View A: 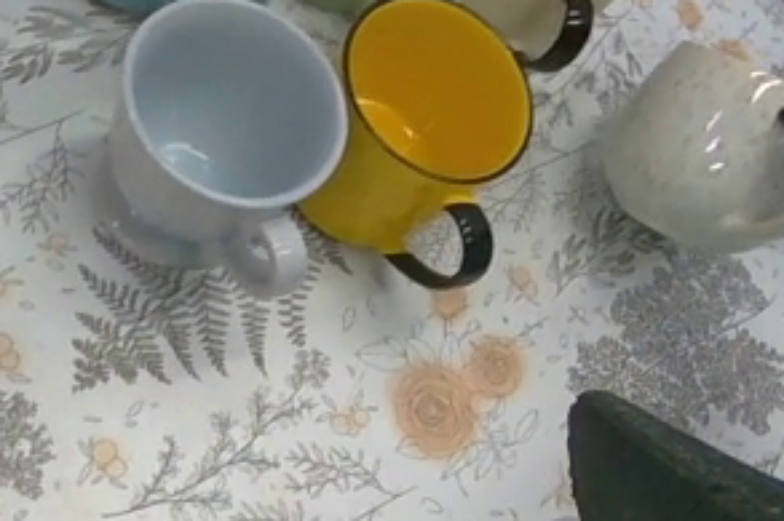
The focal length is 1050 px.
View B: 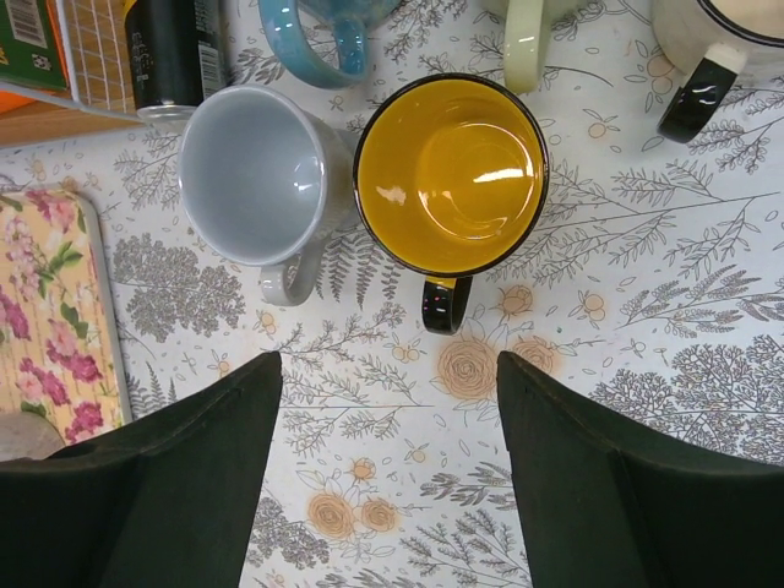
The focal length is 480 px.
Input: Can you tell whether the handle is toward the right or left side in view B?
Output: Right.
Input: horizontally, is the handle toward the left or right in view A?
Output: Left.
